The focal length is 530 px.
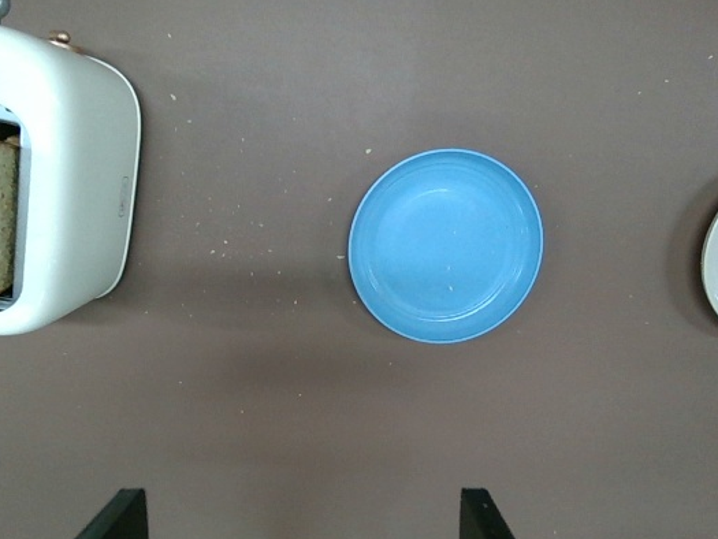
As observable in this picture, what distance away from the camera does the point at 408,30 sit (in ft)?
1.708

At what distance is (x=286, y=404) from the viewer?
58.6cm

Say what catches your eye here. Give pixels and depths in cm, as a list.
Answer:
- white toaster (77, 170): 38.7 cm
- blue plate (445, 245): 55.6 cm

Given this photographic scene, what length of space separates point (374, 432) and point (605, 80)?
0.443 metres

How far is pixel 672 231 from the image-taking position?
58.0 centimetres

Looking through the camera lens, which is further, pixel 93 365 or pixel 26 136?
pixel 93 365

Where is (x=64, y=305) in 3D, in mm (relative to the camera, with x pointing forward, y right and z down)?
(411, -235, 29)

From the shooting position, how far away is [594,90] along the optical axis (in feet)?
1.789

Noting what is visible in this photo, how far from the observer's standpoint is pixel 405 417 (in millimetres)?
600

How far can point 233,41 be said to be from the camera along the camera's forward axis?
0.510m

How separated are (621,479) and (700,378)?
5.94 inches

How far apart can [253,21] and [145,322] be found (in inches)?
12.65

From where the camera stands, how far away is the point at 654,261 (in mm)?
585

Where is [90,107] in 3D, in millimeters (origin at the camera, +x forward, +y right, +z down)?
(404, -206, -124)

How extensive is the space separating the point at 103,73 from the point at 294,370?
34.0 centimetres

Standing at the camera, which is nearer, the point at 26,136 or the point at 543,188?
the point at 26,136

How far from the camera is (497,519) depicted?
128mm

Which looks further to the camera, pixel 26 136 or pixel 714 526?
pixel 714 526
